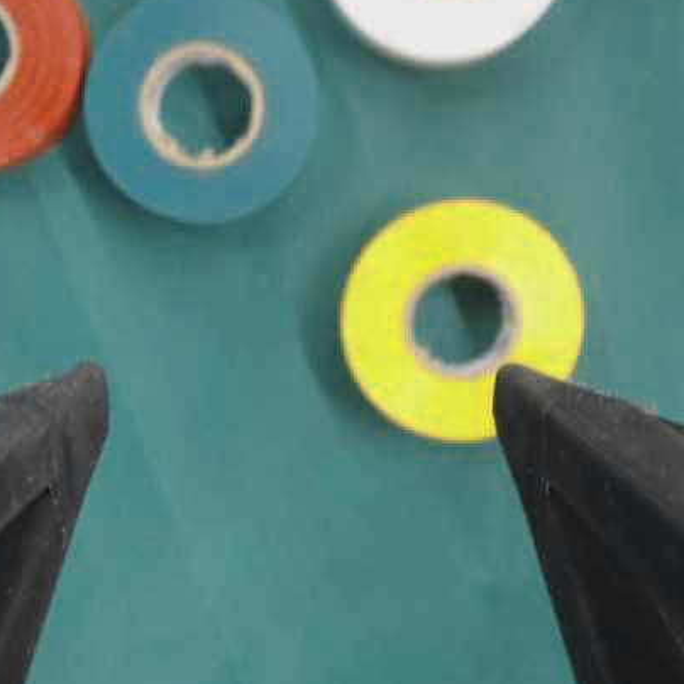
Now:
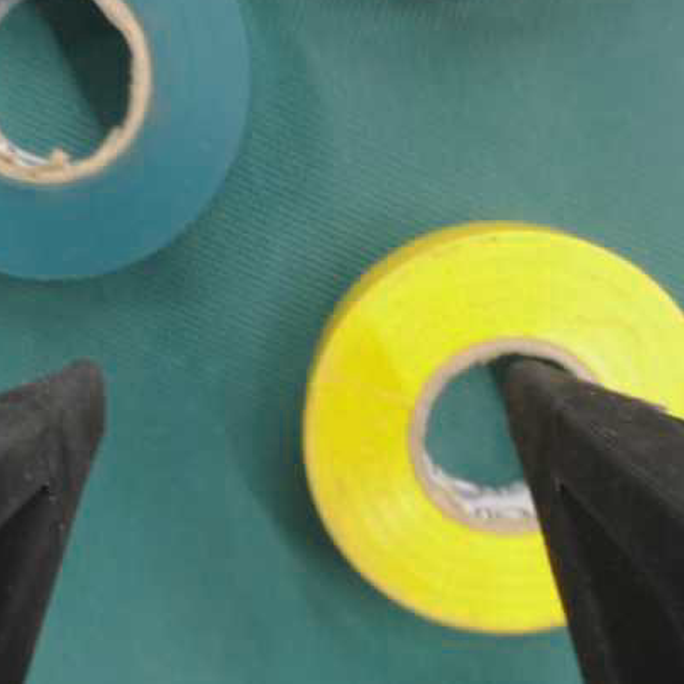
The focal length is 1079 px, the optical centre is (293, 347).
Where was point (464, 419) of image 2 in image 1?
[437, 321]
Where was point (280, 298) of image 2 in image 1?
[328, 245]
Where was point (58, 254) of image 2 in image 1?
[205, 208]
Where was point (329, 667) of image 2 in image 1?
[350, 478]
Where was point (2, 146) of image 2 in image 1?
[175, 146]
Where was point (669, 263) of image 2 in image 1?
[559, 229]
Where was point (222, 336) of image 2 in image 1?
[293, 266]
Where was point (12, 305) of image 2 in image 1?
[168, 244]
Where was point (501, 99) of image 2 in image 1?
[461, 130]
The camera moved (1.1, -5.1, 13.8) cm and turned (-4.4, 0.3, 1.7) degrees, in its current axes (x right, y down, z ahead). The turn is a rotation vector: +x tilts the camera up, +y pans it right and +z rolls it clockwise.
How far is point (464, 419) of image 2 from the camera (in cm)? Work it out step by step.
Same point in image 1: (437, 321)
Lens distortion: small
Corrected for the turn = (437, 321) rotated by (4.4, -0.3, -1.7) degrees = (430, 234)
Parallax in y = 234 - 419 = -185 px
Pixels from centre = 234 - 347 = -113 px
Depth = (focal length * move down - pixels from centre * move ahead) / parallax = (1079 * (-5.1) - (-113) * 13.8) / (-185) = (-5502.9 - (-1559.4)) / (-185) = -3943.5 / (-185) = 21.3 cm
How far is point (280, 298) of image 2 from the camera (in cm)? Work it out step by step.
Same point in image 1: (328, 245)
Lens distortion: small
Corrected for the turn = (328, 245) rotated by (4.4, -0.3, -1.7) degrees = (318, 160)
Parallax in y = 160 - 298 = -138 px
Pixels from centre = 160 - 347 = -187 px
Depth = (focal length * move down - pixels from centre * move ahead) / parallax = (1079 * (-5.1) - (-187) * 13.8) / (-138) = (-5502.9 - (-2580.6)) / (-138) = -2922.3 / (-138) = 21.2 cm
